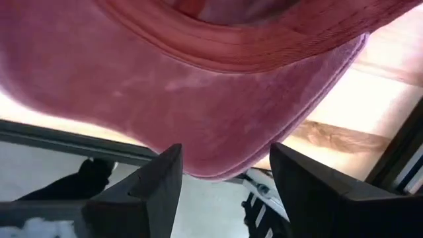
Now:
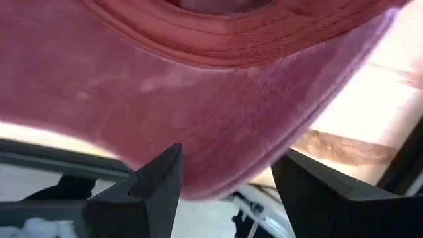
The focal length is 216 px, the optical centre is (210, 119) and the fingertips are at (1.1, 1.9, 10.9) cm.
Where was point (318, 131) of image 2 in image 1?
[317, 123]
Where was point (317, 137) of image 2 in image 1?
[316, 128]
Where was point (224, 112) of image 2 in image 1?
[235, 108]
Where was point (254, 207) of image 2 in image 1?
[260, 188]
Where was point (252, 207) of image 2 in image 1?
[258, 188]
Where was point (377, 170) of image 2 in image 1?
[373, 156]
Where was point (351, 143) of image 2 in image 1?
[348, 133]
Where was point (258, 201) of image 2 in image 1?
[264, 184]
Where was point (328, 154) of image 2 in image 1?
[327, 143]
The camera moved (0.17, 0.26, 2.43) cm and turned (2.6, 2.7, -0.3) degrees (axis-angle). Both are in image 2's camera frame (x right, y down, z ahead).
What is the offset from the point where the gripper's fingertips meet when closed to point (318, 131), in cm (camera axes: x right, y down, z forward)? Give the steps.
In image 1: (317, 123)
Lens distortion: small
Corrected for the turn = (317, 123) rotated by (-2.6, -2.7, 0.3) degrees = (305, 133)
Disparity in x = 305 - 318 = -13 px
Pixels from centre = 305 - 210 = 95 px
Depth = (focal length × move right - pixels from centre × move ahead) / disparity = (216 × 0.17 - 95 × 2.43) / (-13) = (36.72 - 230.85) / (-13) = -194.13 / (-13) = 14.9 cm
Right of the camera = (x - centre x) × depth / focal length = (318 - 210) × 14.9 / 216 = 7.5 cm
Down from the camera = (y - centre y) × depth / focal length = (131 - 119) × 14.9 / 216 = 0.8 cm
Offset = (right, down, depth) - fingertips = (7.5, 0.8, 14.9) - (1.1, 1.9, 10.9) = (6.4, -1.1, 4.0) cm
Would the fingertips close on that exact spot? no
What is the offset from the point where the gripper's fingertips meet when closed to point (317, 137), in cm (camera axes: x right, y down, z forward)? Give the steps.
In image 1: (316, 128)
Lens distortion: small
Corrected for the turn = (316, 128) rotated by (-2.6, -2.7, 0.3) degrees = (304, 138)
Disparity in x = 304 - 317 = -13 px
Pixels from centre = 304 - 210 = 94 px
Depth = (focal length × move right - pixels from centre × move ahead) / disparity = (216 × 0.17 - 94 × 2.43) / (-13) = (36.72 - 228.42) / (-13) = -191.7 / (-13) = 14.7 cm
Right of the camera = (x - centre x) × depth / focal length = (317 - 210) × 14.7 / 216 = 7.3 cm
Down from the camera = (y - centre y) × depth / focal length = (137 - 119) × 14.7 / 216 = 1.2 cm
Offset = (right, down, depth) - fingertips = (7.3, 1.2, 14.7) - (1.1, 1.9, 10.9) = (6.2, -0.7, 3.8) cm
Would the fingertips close on that exact spot? no
